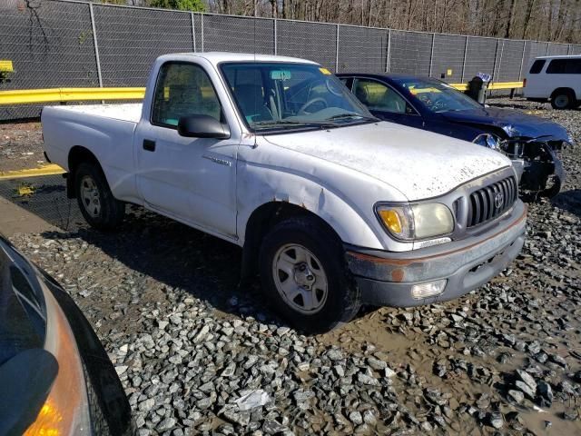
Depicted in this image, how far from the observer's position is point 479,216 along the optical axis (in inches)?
125

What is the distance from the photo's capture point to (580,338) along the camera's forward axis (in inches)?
133

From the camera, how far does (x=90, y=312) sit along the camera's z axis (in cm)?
368

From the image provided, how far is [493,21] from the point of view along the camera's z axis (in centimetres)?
3447

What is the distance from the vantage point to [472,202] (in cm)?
310

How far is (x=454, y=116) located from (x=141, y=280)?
189 inches

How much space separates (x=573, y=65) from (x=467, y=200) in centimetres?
1931

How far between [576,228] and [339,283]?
387cm

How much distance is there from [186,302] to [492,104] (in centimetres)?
2055

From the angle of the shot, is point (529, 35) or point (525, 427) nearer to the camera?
point (525, 427)

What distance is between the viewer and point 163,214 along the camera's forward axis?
4445mm

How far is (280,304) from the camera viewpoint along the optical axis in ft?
11.3

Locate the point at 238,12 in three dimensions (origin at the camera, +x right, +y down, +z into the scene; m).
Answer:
(-2.37, -9.34, 21.94)

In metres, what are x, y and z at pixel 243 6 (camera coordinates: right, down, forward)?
(-2.11, -9.52, 21.78)

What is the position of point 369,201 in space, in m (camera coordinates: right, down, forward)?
(0.46, -0.10, 2.82)

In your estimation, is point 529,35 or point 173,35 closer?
point 173,35

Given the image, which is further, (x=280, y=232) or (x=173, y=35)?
(x=173, y=35)

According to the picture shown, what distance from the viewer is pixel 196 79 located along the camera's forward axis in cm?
402

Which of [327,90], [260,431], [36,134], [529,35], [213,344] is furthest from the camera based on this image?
[529,35]

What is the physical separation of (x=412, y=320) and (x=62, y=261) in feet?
10.7

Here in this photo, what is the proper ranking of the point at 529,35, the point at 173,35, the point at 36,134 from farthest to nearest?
the point at 529,35
the point at 173,35
the point at 36,134

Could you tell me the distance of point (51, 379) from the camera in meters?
1.22

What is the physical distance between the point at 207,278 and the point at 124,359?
1.21m
